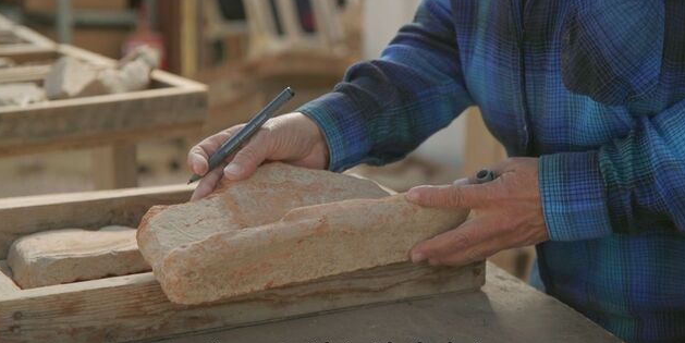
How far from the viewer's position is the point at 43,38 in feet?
13.0

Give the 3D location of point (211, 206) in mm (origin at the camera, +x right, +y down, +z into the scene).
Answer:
(-235, 63, 1837)

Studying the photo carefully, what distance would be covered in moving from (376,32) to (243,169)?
3.78m

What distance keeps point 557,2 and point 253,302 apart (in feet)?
2.68

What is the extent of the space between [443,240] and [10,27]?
2.76m

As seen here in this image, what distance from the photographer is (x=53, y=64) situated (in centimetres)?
318

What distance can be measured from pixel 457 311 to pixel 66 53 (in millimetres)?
2121

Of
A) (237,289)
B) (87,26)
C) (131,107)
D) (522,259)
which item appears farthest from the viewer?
(87,26)

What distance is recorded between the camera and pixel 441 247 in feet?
6.24

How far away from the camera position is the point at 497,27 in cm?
210

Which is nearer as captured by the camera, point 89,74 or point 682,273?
point 682,273

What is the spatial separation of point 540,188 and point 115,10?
19.3 ft

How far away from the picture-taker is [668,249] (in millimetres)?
2017

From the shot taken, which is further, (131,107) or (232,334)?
(131,107)

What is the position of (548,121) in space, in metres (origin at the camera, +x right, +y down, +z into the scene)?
(0.41, -0.10, 2.05)

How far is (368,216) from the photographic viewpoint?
1.81 metres

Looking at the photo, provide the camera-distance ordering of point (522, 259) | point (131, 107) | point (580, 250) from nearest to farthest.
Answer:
point (580, 250)
point (131, 107)
point (522, 259)

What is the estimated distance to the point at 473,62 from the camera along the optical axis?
2205mm

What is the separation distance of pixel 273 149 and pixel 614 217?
663 millimetres

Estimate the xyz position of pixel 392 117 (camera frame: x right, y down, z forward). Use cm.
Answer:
(11, -12, 223)

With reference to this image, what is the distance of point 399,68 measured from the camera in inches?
89.4

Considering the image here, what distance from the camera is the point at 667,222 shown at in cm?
195

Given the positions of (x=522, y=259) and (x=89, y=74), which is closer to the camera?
(x=89, y=74)
